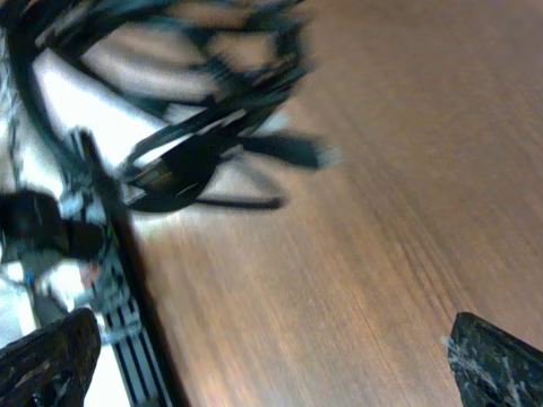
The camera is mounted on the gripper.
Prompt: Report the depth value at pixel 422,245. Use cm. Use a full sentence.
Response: Pixel 422,245 is at a depth of 40.1 centimeters.

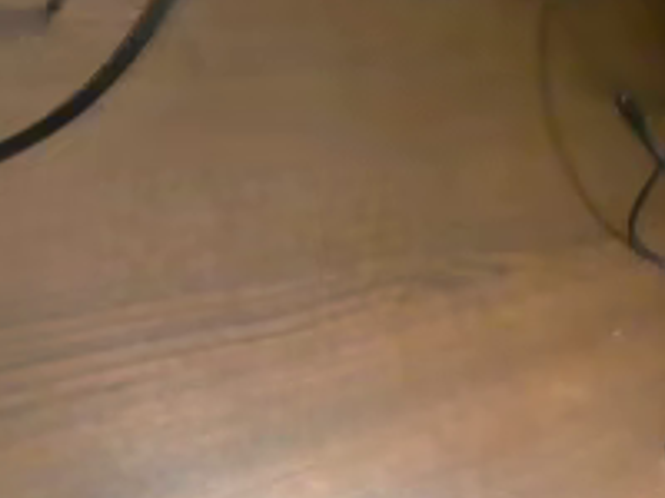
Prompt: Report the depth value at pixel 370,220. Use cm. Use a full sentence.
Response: Pixel 370,220 is at a depth of 64.0 centimeters.

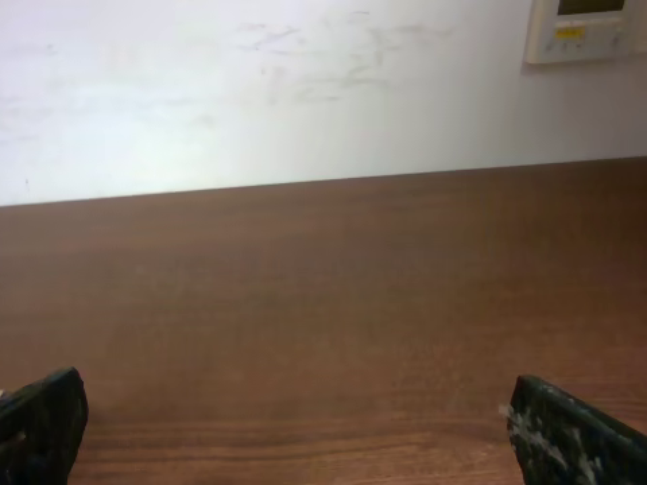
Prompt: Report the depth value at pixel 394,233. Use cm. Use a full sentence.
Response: Pixel 394,233 is at a depth of 49.1 centimeters.

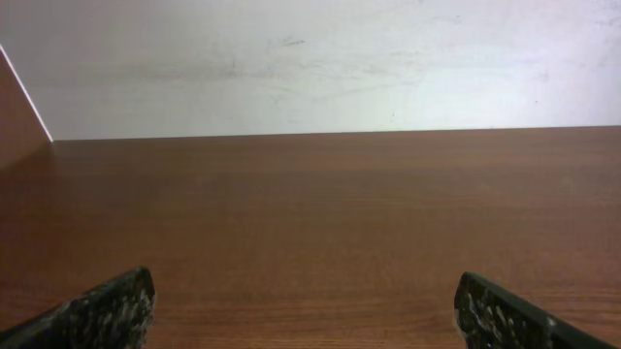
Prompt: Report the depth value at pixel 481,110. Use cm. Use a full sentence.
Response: Pixel 481,110 is at a depth of 59.9 centimeters.

